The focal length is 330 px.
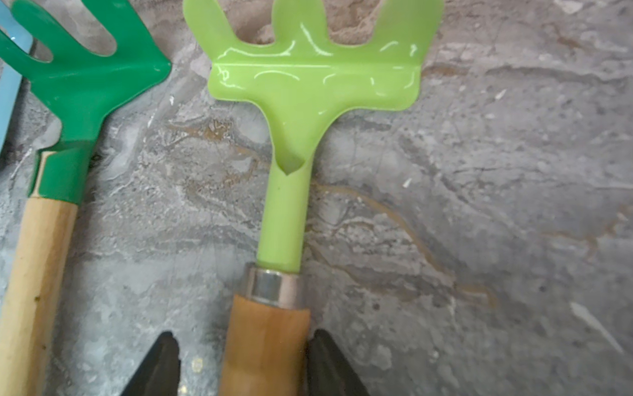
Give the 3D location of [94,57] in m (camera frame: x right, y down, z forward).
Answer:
(-0.091, -0.053, 0.117)

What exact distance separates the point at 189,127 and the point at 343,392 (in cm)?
9.6

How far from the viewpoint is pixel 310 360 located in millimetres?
96

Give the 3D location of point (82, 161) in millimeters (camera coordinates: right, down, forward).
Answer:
(-90, -13, 113)

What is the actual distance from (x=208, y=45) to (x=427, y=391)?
0.401 feet

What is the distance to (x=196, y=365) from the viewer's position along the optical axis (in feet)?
0.367

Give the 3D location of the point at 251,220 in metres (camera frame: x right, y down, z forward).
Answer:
(-0.024, 0.007, 0.117)

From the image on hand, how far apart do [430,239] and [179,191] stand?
0.286ft

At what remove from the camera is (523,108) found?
4.61 inches

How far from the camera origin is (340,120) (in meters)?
0.120

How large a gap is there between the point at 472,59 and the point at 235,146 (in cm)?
8.5

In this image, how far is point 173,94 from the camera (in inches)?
4.94

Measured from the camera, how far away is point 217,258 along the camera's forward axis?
0.381 ft

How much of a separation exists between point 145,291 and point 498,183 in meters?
0.122

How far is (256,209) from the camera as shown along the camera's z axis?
0.117 meters

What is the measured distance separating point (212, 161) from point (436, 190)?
0.252 ft

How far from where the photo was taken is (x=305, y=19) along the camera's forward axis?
0.106m

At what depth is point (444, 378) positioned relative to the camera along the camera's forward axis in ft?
0.358
